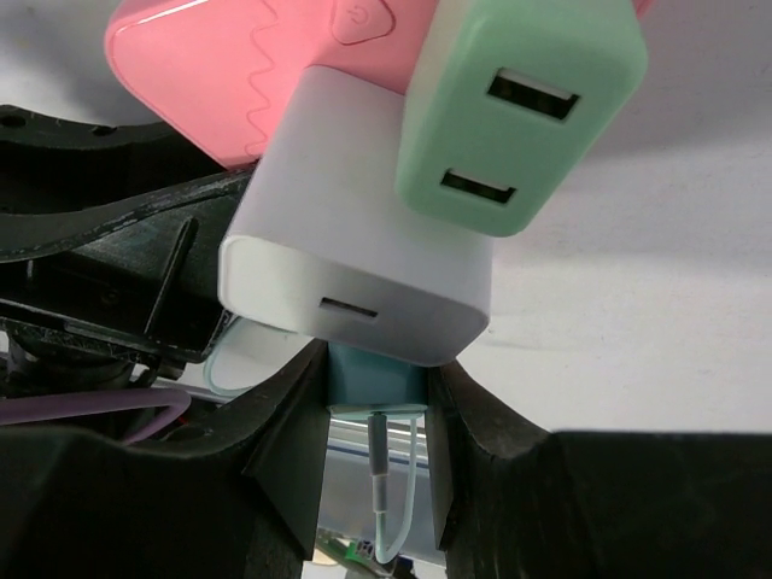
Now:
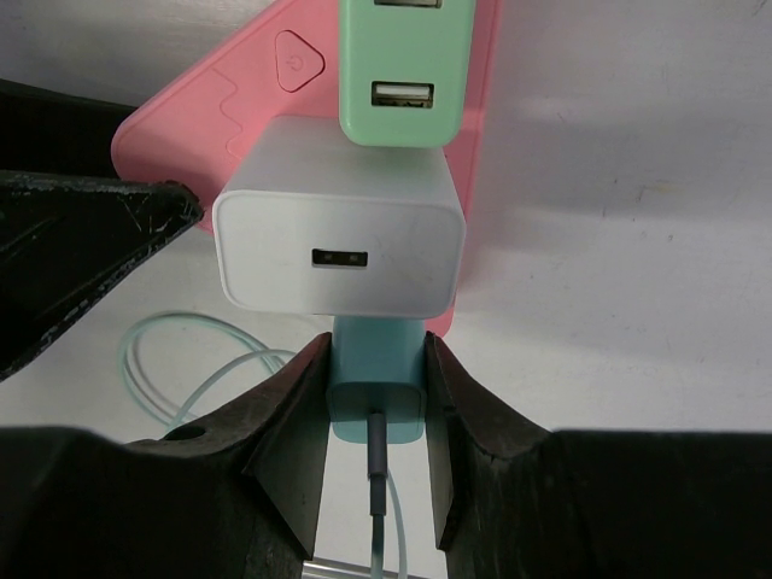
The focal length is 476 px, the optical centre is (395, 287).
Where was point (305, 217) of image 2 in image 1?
moved
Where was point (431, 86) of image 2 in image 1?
moved
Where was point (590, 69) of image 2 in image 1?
out of view
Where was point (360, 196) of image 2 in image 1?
moved
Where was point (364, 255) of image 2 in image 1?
moved
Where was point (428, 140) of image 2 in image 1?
moved
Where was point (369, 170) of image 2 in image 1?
moved
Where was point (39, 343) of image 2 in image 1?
moved
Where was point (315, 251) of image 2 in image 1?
moved
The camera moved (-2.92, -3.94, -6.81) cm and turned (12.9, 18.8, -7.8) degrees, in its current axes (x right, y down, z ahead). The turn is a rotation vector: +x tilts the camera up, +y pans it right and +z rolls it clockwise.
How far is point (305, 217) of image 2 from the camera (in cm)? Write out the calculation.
In image 1: it moved, so can't triangulate
Estimated depth ≈ 10.1 cm
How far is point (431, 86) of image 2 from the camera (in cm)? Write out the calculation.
In image 1: it moved, so can't triangulate
Estimated depth ≈ 9.7 cm
